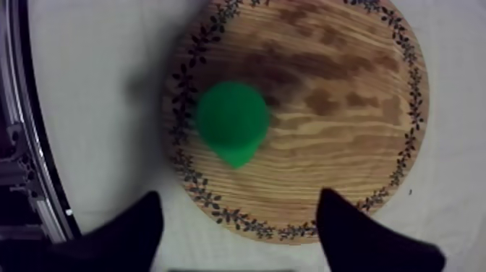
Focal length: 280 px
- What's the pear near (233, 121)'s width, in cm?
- Just about 6.0 cm.
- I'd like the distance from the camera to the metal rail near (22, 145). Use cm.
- Depth: 23.2 cm.
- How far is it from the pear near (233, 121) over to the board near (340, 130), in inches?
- It's about 5.3 in.
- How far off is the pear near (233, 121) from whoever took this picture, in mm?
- The pear near (233, 121) sits about 214 mm away.
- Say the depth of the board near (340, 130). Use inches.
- Around 11.5 in.
